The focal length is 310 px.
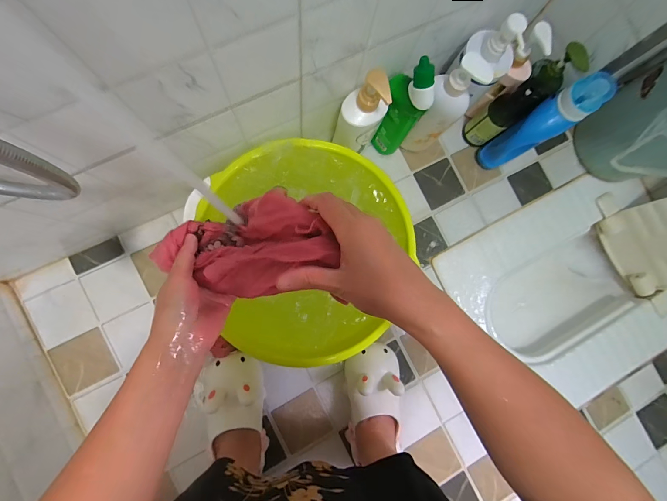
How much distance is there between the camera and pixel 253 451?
533 mm

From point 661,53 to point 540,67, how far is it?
0.274 metres

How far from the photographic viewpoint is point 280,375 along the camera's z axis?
2.038 ft

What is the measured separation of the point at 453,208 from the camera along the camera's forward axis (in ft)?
2.312

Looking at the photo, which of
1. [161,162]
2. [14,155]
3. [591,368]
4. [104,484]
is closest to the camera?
[14,155]

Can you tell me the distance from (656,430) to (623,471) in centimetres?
74.5

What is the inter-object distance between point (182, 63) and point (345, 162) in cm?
27.4

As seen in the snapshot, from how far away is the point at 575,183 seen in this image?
75.0cm

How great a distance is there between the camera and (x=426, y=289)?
25.5 centimetres

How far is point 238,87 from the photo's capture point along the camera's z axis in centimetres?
37.5

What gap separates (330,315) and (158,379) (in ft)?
0.966

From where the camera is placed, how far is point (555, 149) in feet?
2.527

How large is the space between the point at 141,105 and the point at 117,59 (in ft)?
0.222

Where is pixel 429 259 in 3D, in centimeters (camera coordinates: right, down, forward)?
(21.1, 1.9, 68.3)

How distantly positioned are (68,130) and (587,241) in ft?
3.633

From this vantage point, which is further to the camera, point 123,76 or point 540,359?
point 540,359

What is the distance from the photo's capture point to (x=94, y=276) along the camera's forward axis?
589 mm

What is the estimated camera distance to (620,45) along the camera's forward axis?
1.712ft

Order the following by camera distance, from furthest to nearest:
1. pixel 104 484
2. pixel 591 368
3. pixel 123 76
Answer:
pixel 591 368 > pixel 123 76 > pixel 104 484

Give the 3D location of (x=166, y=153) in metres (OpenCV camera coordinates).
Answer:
(-0.231, -0.133, 0.427)

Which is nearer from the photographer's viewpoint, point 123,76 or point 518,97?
point 123,76

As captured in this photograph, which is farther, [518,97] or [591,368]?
[591,368]

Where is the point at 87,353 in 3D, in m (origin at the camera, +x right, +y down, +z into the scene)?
(-0.457, 0.192, 0.575)
